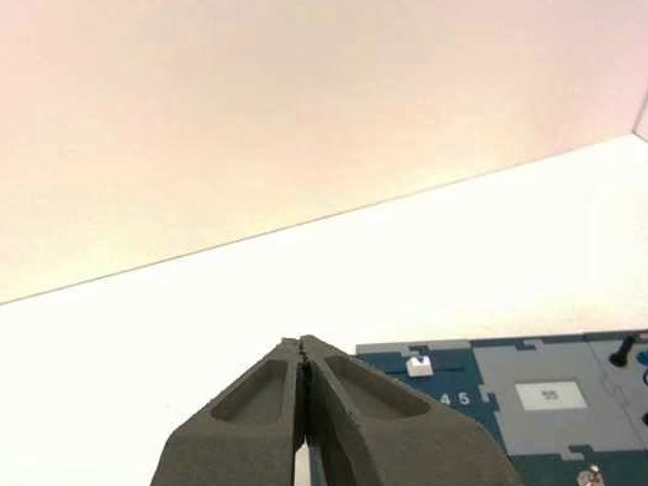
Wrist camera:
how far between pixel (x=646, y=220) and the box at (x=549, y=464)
Looks like 0.446 m.
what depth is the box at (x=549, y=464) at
The camera is 0.400 m from the box at (x=549, y=464).
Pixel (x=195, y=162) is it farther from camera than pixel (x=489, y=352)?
Yes.
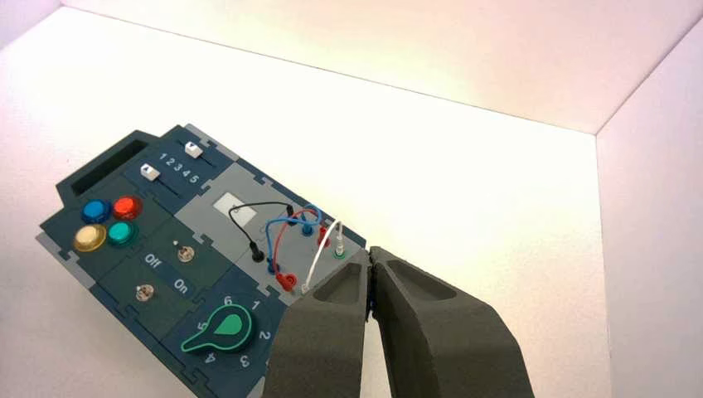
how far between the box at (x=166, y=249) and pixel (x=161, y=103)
Looks like 0.350 m.
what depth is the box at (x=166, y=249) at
The camera is 0.376 m from the box at (x=166, y=249).
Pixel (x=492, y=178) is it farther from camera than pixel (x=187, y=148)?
Yes.
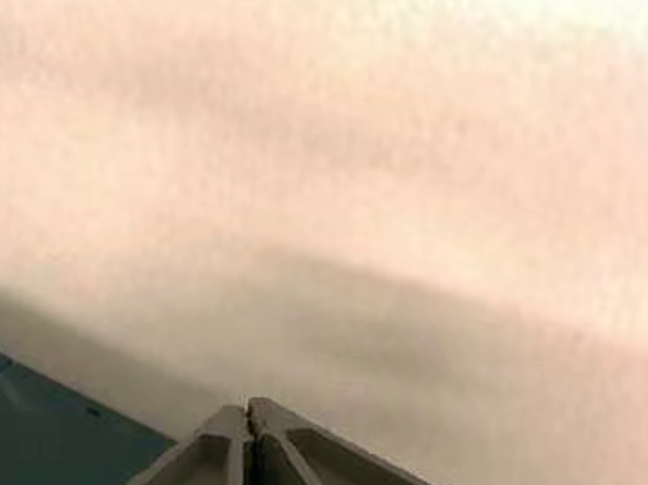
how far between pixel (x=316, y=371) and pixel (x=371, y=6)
Looks like 0.096 m.
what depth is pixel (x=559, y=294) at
The camera is 0.214 m from pixel (x=559, y=294).
